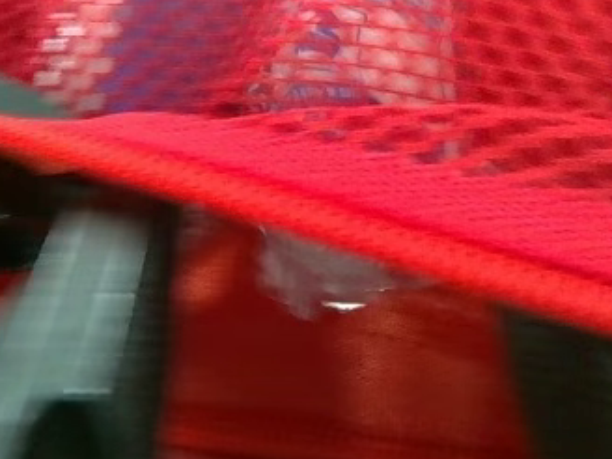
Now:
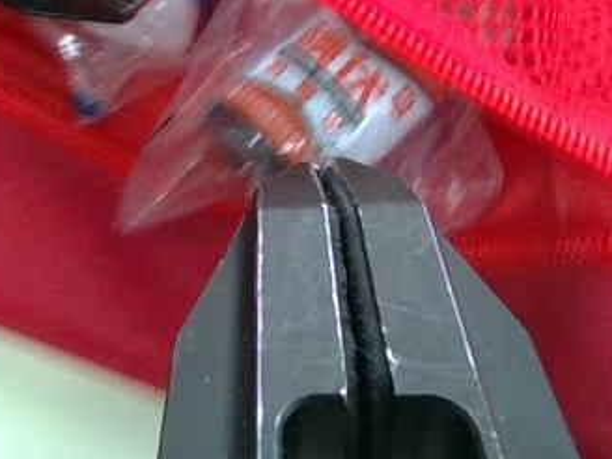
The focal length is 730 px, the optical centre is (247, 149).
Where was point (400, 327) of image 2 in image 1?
out of view
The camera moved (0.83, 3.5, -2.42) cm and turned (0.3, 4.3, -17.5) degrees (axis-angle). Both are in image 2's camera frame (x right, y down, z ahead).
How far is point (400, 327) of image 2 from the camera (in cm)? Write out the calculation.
Match in image 1: out of view, so can't triangulate
Depth ≈ 6.1 cm
